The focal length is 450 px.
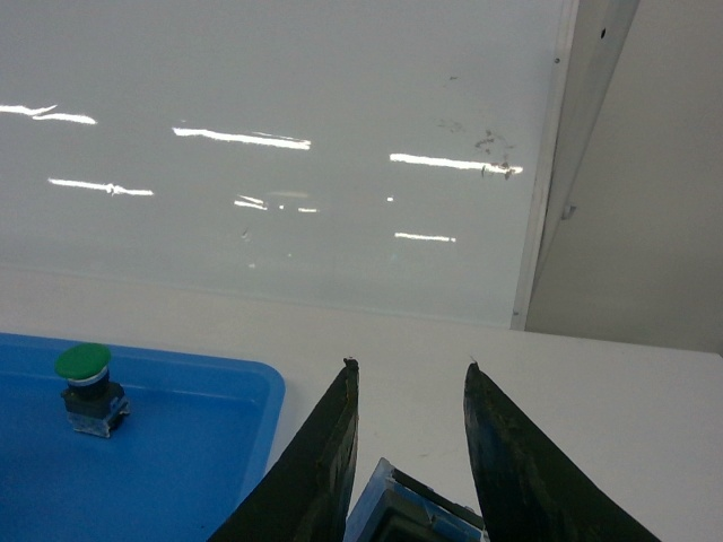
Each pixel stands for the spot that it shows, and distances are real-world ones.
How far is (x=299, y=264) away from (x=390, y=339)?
0.152m

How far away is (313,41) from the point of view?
0.532 m

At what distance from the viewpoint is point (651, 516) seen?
1.281 ft

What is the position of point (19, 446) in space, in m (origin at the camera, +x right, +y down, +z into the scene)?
(-0.280, 0.129, 0.368)

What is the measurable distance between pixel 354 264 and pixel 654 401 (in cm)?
37.9

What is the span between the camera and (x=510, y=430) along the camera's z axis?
0.079m

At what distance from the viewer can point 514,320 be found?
598 millimetres

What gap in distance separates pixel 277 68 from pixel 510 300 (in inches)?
16.02

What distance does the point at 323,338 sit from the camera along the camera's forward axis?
52.9 centimetres

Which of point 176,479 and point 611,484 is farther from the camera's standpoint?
point 611,484

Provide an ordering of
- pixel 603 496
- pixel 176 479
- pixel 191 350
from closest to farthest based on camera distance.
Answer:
pixel 603 496 → pixel 176 479 → pixel 191 350

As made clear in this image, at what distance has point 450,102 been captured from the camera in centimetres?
55.2

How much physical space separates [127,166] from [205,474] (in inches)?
15.49

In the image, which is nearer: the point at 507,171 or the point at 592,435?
the point at 592,435

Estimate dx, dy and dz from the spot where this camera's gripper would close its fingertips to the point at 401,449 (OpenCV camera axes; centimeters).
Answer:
(2.0, 12.5, 30.9)

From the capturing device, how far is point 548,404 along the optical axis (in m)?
0.484

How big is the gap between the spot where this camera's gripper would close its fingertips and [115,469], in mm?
353

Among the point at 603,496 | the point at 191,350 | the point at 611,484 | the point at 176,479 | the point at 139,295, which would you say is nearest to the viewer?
the point at 603,496

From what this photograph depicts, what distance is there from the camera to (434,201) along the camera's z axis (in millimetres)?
573

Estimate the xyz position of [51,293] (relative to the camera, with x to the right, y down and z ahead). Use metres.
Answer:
(-0.379, 0.009, 0.544)

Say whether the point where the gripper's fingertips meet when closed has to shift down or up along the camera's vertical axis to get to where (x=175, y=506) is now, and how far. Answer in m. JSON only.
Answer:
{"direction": "down", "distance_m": 0.143}

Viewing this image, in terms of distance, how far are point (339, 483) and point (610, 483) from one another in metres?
0.430

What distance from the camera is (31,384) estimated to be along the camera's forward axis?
42.0 cm

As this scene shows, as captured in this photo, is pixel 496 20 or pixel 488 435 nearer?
pixel 488 435

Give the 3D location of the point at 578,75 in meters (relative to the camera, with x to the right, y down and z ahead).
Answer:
(0.242, -0.243, 0.523)

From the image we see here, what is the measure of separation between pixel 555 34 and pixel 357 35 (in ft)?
0.764

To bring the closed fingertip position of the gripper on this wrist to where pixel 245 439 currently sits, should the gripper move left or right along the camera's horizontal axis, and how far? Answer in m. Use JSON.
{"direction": "left", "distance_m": 0.116}
